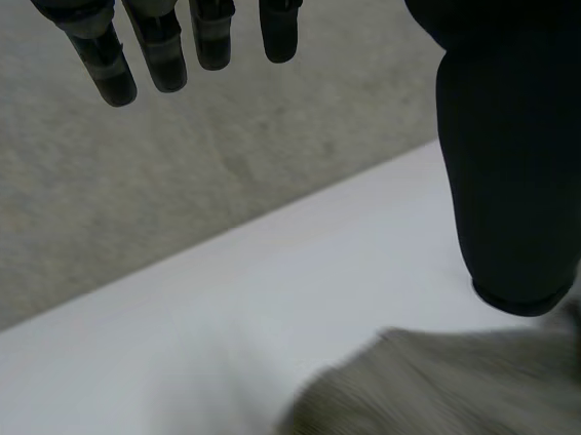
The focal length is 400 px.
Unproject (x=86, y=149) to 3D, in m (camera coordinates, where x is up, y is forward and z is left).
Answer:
(0.101, 0.593, 0.300)

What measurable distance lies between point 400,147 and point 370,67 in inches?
6.97

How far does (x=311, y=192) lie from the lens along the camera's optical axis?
2.535 feet

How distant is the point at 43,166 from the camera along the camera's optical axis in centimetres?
57.5

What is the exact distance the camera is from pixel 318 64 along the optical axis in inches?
28.38

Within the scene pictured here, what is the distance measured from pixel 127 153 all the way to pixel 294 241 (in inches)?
11.38

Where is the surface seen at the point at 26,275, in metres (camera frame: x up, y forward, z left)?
(-0.086, 0.596, 0.391)

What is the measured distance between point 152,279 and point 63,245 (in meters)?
0.14

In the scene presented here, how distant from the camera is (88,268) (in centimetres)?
63.1

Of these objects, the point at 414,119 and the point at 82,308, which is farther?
the point at 414,119

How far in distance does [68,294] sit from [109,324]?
0.427 ft

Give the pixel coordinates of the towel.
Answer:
[447,396]

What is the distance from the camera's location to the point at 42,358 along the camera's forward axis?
1.690 ft

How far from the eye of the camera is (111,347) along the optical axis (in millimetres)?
503

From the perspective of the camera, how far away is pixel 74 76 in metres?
0.57

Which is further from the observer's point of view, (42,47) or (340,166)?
(340,166)

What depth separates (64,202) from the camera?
1.957 ft
